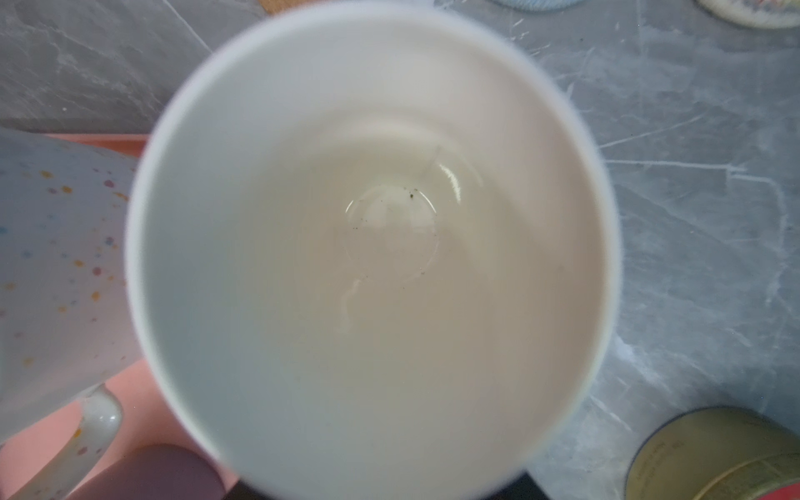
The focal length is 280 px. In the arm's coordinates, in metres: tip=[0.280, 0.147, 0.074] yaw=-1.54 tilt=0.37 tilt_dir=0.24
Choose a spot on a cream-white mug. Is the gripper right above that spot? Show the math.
Cream-white mug: at (68, 339)
Spot straight below the gripper: (396, 326)
Error right in the picture ~ -0.083 m
Error up in the picture ~ 0.029 m (as if seen from straight overhead; perspective puts the point's pixel below the landing spot)
Picture right, in the arm's axes = (cos(yaw), sin(yaw)) = (cos(-1.54), sin(-1.54)) = (0.031, -1.000)
Picture up, in the arm's axes = (-sin(yaw), cos(yaw)) = (1.000, 0.031)
Move = error right * picture right + error up * picture up = -0.083 * (0.031, -1.000) + 0.029 * (1.000, 0.031) = (0.026, 0.084) m
New position = tip + move = (0.280, 0.147) + (0.026, 0.084) = (0.306, 0.231) m
Distance to move = sqrt(0.026**2 + 0.084**2) = 0.088 m
Lined up (within 0.02 m)? 0.088 >= 0.02, so no
